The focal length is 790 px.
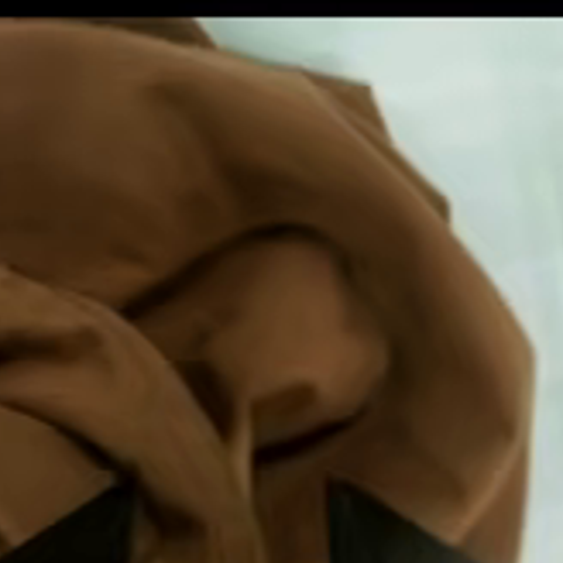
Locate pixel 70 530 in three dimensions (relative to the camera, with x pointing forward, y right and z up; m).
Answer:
(0.151, -0.042, -0.050)

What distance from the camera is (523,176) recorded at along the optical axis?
274mm

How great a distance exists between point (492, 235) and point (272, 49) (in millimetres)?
96

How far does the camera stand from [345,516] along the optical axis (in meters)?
0.174

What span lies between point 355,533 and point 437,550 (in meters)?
0.022

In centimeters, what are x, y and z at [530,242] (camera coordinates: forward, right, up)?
(27.4, 8.3, 1.3)

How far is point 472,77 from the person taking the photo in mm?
272

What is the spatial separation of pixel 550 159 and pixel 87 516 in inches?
7.68

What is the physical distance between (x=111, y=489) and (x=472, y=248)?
151 mm

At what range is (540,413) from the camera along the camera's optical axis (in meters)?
0.276

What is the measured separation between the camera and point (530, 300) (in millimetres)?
275

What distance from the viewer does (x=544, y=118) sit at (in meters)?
0.274

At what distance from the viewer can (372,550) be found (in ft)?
0.509

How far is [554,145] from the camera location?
274 mm

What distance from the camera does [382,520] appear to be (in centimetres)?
16.5

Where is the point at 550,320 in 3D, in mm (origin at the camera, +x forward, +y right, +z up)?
(276, 92, -14)

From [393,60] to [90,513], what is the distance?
18.0 centimetres
